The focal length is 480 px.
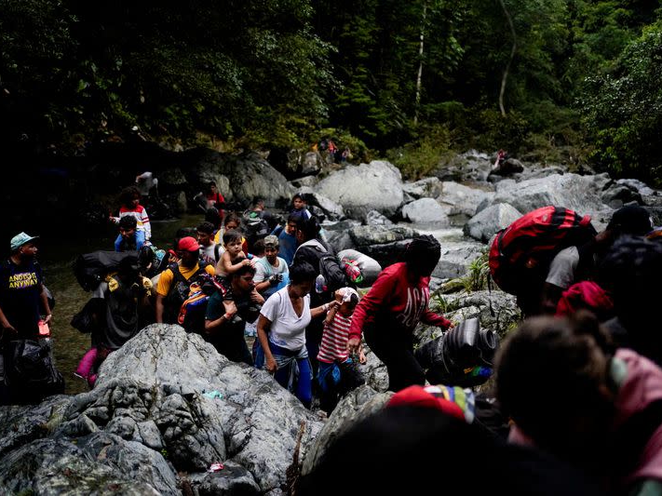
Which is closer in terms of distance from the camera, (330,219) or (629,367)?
(629,367)

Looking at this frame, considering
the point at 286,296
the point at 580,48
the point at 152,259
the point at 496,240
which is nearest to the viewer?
the point at 496,240

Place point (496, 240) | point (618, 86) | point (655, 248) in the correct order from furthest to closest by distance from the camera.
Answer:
1. point (618, 86)
2. point (496, 240)
3. point (655, 248)

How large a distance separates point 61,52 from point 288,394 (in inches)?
391

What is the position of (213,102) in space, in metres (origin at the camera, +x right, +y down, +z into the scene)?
(-3.91, -4.84, 16.06)

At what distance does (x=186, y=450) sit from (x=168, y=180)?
46.6 ft

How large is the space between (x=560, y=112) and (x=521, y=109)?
2669 millimetres

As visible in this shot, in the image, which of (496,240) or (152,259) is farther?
(152,259)

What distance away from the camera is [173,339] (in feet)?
16.7

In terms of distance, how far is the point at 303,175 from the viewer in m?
21.5

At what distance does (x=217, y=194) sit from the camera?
38.7ft

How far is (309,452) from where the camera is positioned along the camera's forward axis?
3.34m

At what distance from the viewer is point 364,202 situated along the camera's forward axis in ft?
62.5

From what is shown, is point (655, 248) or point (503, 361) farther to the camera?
point (655, 248)

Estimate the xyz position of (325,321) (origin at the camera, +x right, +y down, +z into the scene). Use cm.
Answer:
(-6, 73, 479)

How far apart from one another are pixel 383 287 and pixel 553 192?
14.9m

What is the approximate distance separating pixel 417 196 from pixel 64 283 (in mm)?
14921

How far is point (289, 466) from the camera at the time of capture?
3843 millimetres

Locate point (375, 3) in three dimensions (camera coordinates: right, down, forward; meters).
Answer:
(2.57, -14.10, 27.74)

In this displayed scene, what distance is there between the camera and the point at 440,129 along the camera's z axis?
30.2 meters

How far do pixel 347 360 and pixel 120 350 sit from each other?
7.63 ft

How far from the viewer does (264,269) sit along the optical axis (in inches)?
222

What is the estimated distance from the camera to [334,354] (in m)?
4.68
